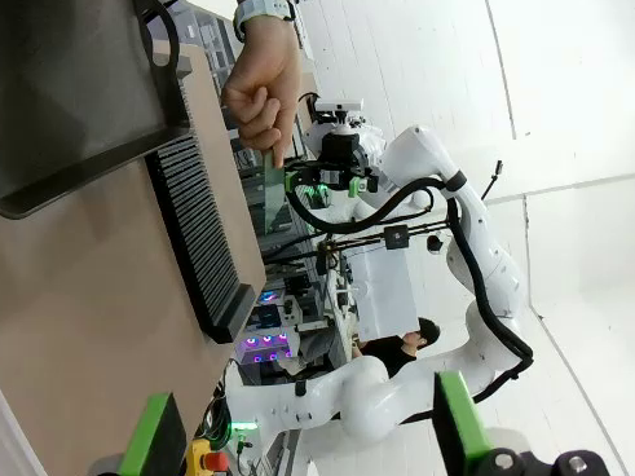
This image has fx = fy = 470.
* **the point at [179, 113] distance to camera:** 72 centimetres
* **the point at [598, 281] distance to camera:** 454 centimetres
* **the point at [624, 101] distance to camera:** 383 centimetres
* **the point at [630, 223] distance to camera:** 425 centimetres
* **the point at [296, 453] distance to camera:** 143 centimetres
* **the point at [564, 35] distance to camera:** 371 centimetres
